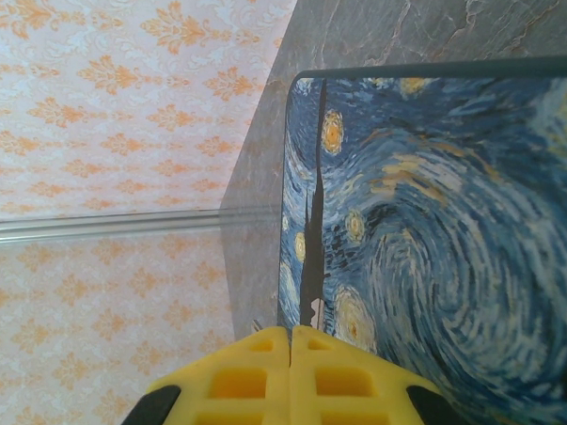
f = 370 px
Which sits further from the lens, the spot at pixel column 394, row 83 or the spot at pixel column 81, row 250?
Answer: spot at pixel column 81, row 250
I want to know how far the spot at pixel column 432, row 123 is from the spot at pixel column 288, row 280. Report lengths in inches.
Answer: 3.4
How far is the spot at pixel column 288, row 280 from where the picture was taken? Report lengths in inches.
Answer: 5.6
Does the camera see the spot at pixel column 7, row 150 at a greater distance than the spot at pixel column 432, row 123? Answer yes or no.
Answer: Yes
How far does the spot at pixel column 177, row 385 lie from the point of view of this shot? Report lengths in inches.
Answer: 2.6
